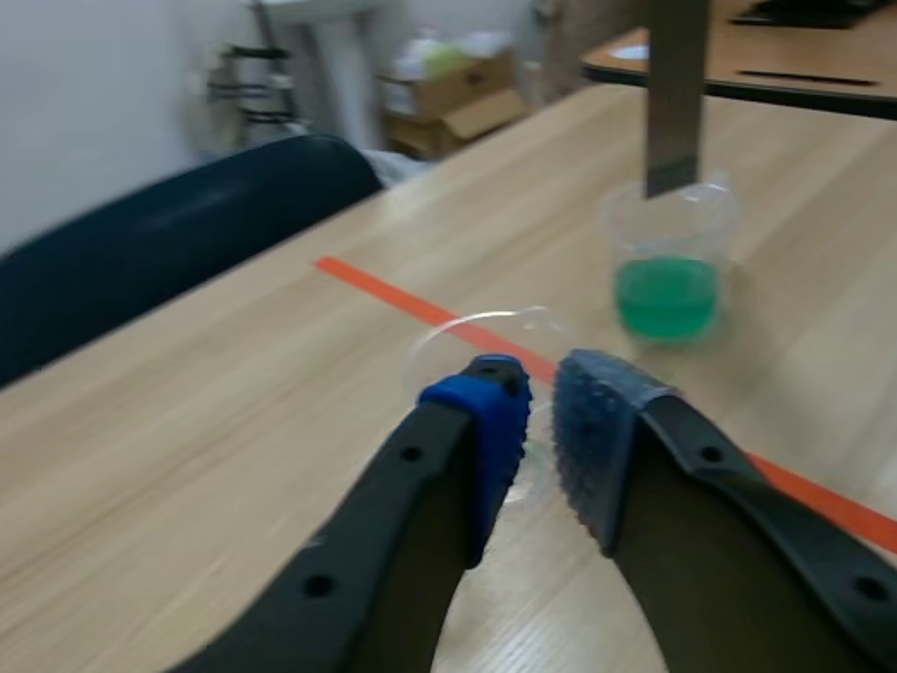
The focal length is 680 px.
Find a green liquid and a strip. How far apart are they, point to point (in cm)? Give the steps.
Green liquid: pixel (667, 295), depth ≈ 45.8 cm
Strip: pixel (863, 522), depth ≈ 34.4 cm
Gap across the image ≈ 14.5 cm
Depth gap = 45.8 − 34.4 = 11.4 cm
Total distance = √(gap across the image² + depth gap²) = √(14.5² + 11.4²) = 18.4 cm
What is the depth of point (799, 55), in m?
0.896
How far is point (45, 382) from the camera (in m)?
0.550
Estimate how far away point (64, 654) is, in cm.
35.0
